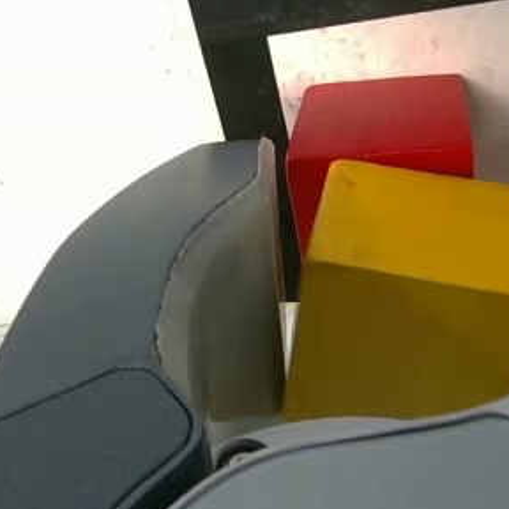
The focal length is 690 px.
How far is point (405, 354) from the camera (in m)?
0.118
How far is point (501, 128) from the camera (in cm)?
18.0
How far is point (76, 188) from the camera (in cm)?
21.4
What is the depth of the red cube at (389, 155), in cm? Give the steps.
Real span ≈ 3.9 cm
Endpoints: (288, 170), (471, 144)
Span in the image = √((471 - 288)² + (170 - 144)²) = 185 px
Distance from the camera = focal length × real span / span in the image = 690 × 3.9 / 185 = 14.5 cm
